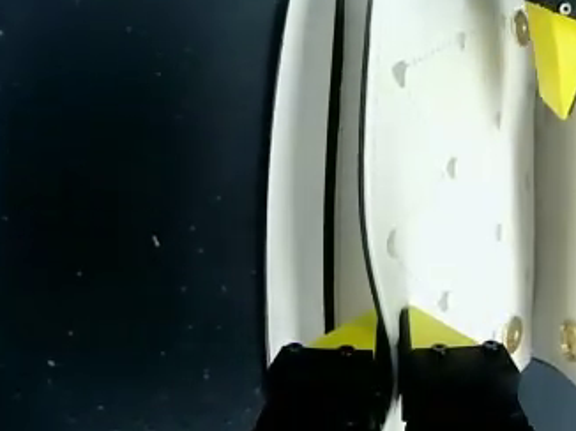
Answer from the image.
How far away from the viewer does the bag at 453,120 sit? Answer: 4.5 inches
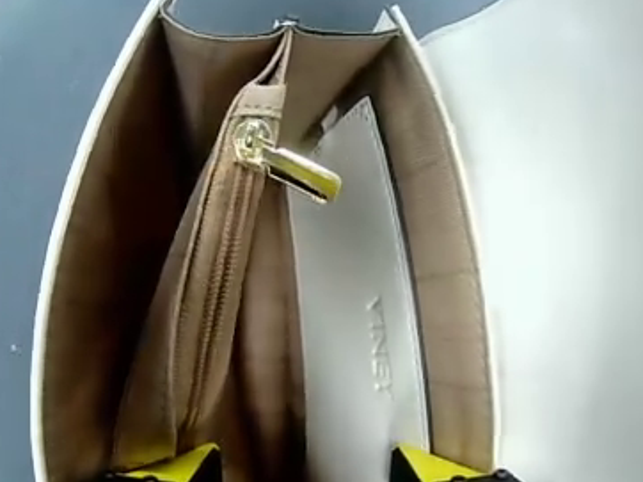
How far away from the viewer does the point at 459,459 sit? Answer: 3.3 inches
